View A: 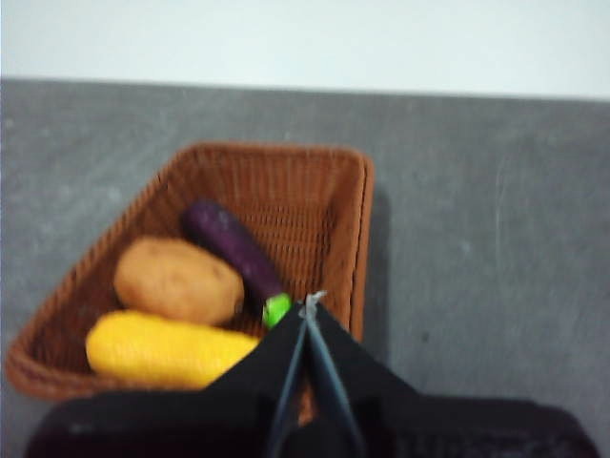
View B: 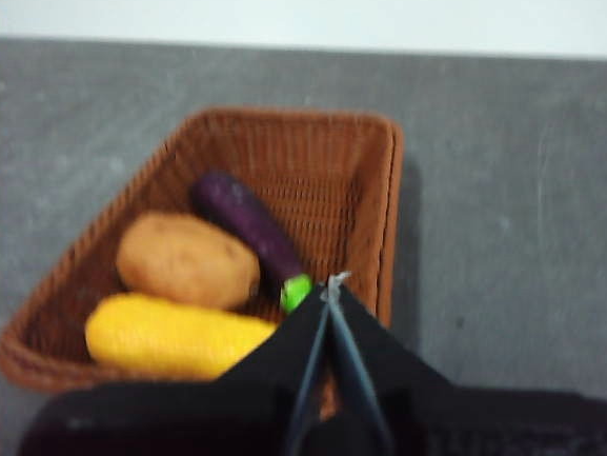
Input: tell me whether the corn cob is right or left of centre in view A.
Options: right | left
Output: left
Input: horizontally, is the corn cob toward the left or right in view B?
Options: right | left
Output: left
